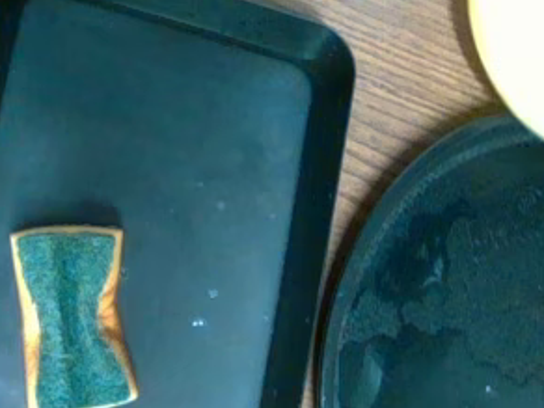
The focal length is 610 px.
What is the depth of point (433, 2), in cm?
38.8
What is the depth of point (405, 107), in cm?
38.0
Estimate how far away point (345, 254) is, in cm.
36.5
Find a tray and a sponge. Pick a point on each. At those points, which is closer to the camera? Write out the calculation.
Tray: at (163, 97), depth ≈ 33.7 cm
Sponge: at (81, 382), depth ≈ 29.4 cm
Comparison: 29.4 < 33.7
Answer: sponge
